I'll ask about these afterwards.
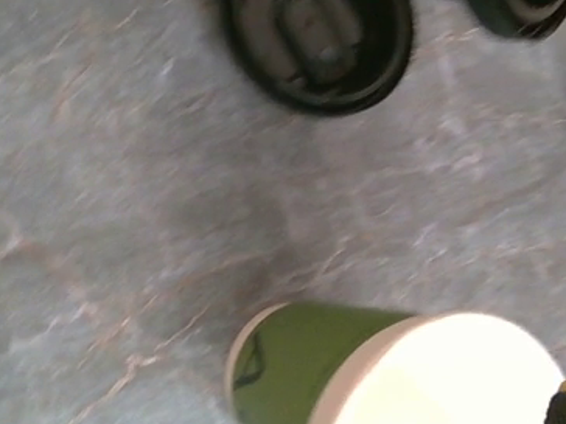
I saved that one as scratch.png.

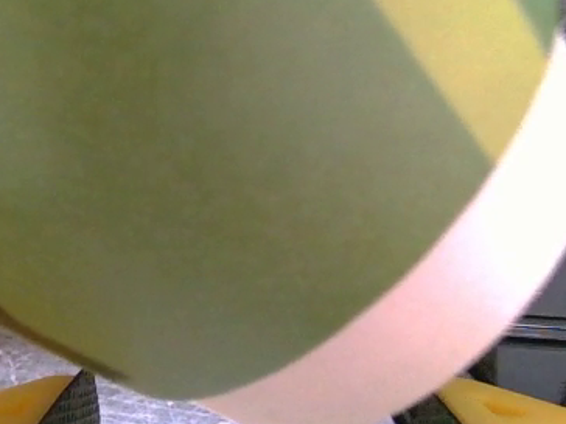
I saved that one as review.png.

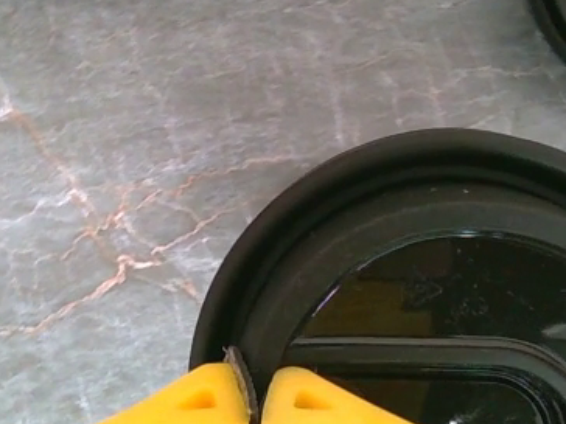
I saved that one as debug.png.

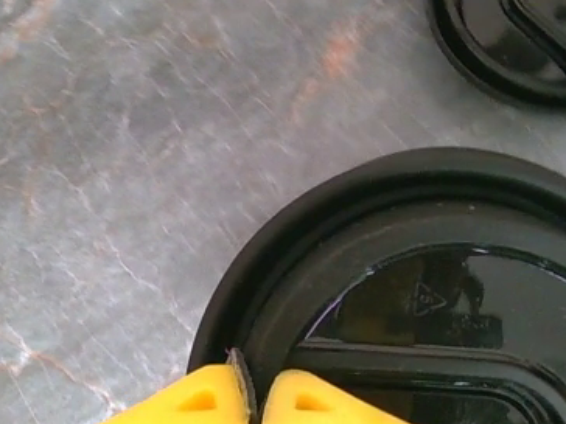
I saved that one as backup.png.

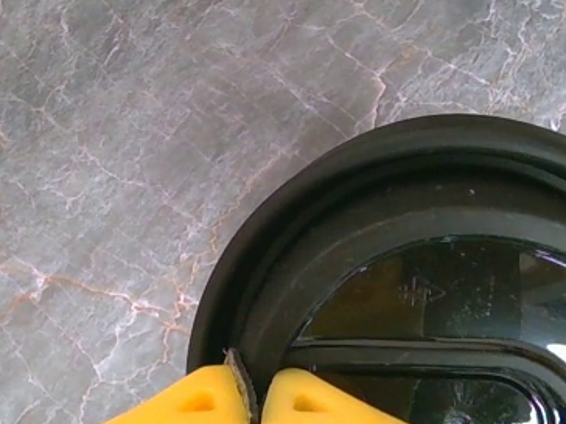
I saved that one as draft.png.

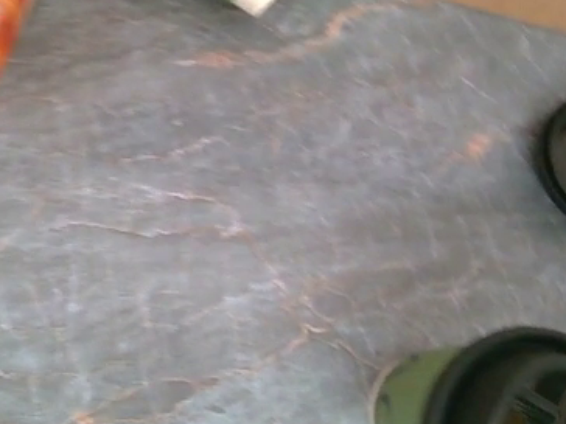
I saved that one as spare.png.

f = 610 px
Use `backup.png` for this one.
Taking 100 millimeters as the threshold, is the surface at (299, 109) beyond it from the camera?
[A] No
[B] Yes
B
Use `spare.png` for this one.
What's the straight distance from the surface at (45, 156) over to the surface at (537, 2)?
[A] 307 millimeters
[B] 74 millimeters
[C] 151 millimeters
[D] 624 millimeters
A
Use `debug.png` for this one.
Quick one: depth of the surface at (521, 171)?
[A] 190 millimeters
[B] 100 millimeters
B
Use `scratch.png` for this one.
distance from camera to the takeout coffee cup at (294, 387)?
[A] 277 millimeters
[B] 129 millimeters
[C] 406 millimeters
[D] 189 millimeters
D
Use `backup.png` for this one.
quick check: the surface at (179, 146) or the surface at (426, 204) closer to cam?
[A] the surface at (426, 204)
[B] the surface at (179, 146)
A
